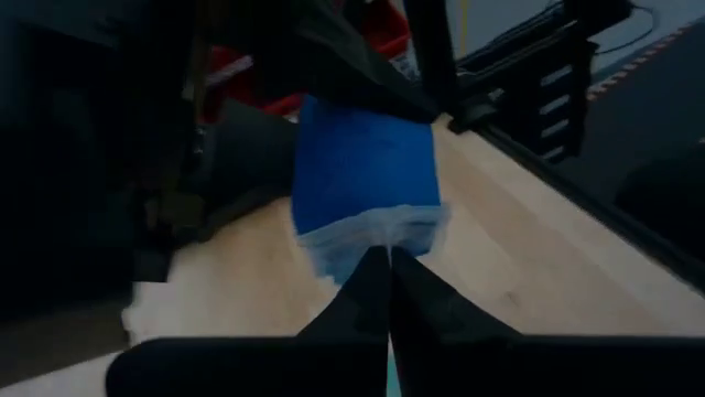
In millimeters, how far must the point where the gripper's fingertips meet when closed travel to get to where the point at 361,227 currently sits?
15

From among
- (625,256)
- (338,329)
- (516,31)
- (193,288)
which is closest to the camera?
(338,329)

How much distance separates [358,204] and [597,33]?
533 mm

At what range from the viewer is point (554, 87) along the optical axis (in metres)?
0.49

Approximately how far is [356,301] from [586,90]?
22.62 inches

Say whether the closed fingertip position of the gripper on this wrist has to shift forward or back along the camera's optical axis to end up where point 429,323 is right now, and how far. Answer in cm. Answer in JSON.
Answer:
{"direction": "back", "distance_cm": 4.5}

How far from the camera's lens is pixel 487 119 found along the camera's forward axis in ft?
1.39

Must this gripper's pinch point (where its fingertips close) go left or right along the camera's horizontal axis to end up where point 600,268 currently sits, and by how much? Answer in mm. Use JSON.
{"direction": "right", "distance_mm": 170}

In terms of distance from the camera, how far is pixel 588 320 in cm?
23.8

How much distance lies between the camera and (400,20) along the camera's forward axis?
1.94 m

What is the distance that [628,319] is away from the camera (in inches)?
9.07

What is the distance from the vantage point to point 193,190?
0.13 meters

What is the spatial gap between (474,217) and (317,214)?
0.24 m

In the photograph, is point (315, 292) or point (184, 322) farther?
point (184, 322)

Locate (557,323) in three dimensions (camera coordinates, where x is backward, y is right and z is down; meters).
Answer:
(-0.243, 0.140, 0.084)

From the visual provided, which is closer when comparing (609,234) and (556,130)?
(609,234)

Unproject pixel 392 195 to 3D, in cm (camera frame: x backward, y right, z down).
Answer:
(-11.4, 1.2, -0.2)

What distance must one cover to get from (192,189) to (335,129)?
5.5cm

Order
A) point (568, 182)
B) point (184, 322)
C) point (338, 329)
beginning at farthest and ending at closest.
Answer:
point (184, 322)
point (568, 182)
point (338, 329)

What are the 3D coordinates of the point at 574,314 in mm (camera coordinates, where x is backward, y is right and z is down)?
(-243, 151, 78)

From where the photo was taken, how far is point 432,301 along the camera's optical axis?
0.07 metres

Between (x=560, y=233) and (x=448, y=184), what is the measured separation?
0.382 feet

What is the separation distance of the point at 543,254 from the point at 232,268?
307mm

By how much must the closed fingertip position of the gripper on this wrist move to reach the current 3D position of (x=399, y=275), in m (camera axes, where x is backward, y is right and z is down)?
(0.025, 0.000, -0.002)

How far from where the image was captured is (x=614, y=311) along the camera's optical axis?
0.775 feet

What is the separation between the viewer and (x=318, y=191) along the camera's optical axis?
0.12 m

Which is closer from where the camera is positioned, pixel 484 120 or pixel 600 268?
pixel 600 268
